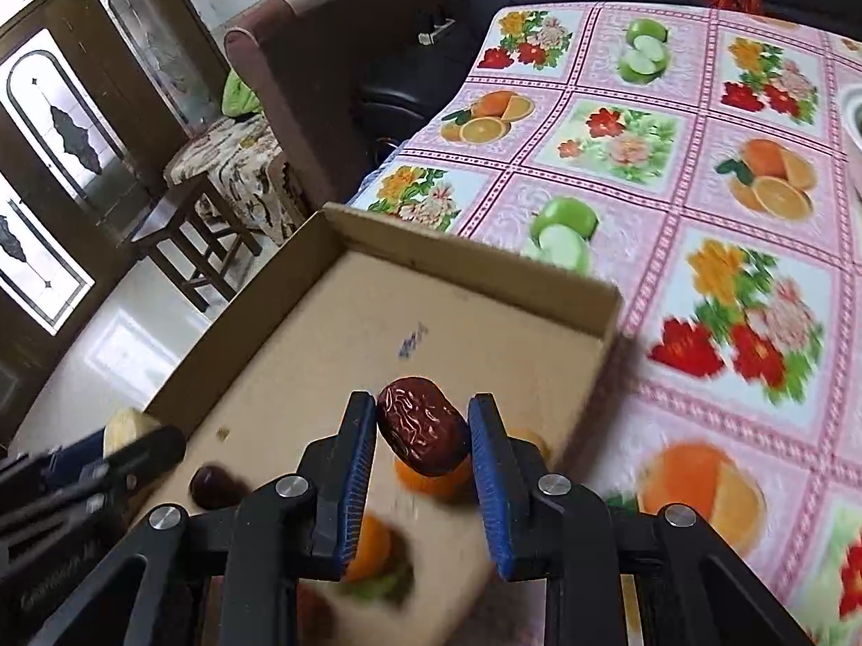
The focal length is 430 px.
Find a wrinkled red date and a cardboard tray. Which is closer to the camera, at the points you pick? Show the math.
Wrinkled red date: pixel (420, 423), depth ≈ 12.1 cm
Cardboard tray: pixel (324, 323), depth ≈ 26.7 cm
Comparison: 12.1 < 26.7
Answer: wrinkled red date
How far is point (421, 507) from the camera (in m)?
0.17
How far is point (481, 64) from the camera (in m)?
0.40
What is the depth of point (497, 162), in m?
0.31
